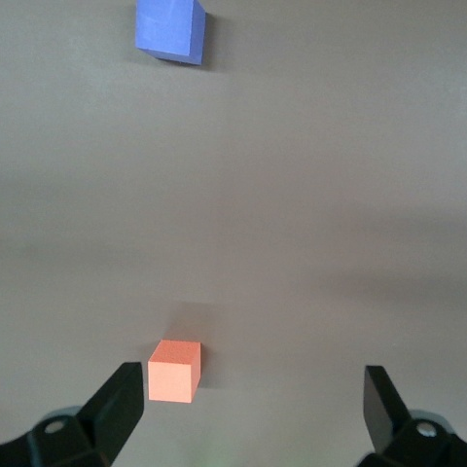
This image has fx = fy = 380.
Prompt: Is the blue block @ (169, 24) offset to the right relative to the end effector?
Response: no

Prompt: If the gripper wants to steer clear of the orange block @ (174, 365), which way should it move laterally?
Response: right

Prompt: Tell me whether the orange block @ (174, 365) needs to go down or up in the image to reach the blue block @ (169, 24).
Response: up

